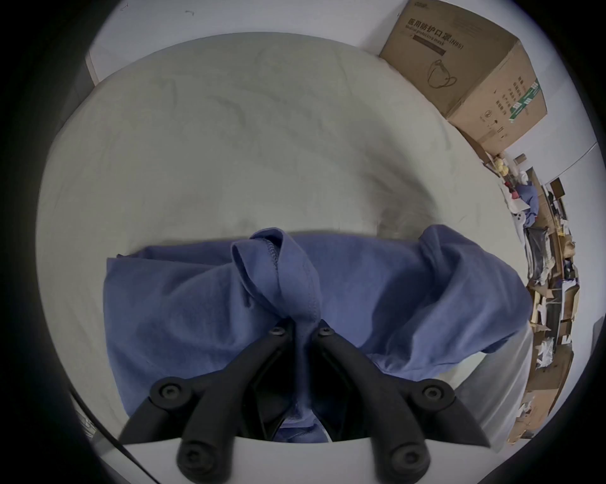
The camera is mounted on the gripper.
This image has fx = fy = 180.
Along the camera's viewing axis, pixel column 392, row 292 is 0.13 meters out.
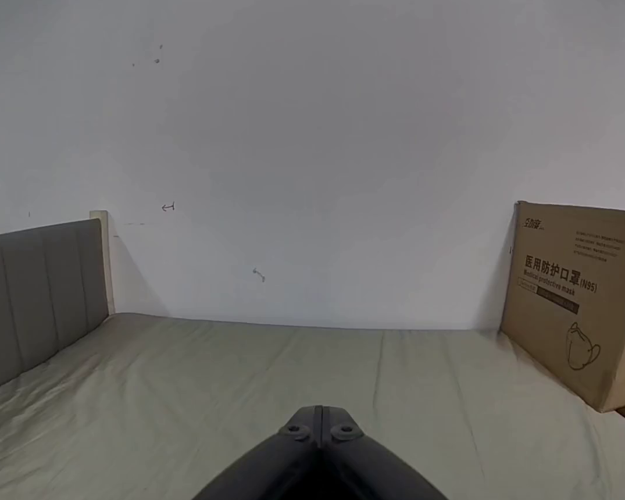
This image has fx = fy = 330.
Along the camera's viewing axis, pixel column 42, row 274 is 0.73 meters out.
